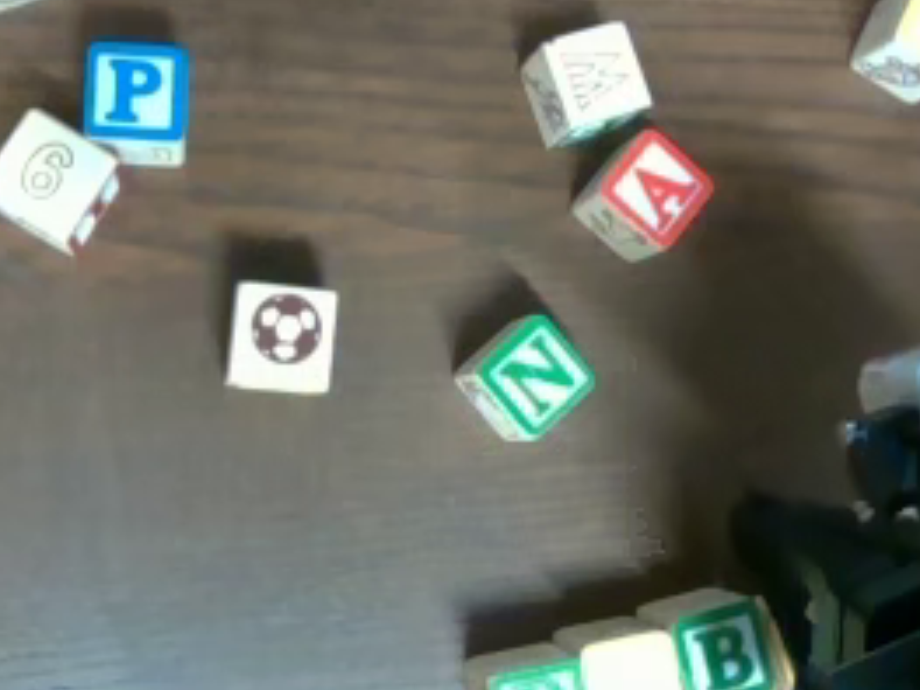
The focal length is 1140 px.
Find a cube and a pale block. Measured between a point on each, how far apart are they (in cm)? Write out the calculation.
Cube: pixel (54, 176), depth ≈ 33.3 cm
Pale block: pixel (627, 656), depth ≈ 34.5 cm
Gap in the image plane ≈ 22.3 cm
Depth gap = 34.5 - 33.3 = 1.2 cm
Distance = √(gap in the image plane² + depth gap²) = √(22.3² + 1.2²) = 22.3 cm
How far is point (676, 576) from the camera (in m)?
0.385
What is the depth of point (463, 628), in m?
0.370
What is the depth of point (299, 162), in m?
0.379
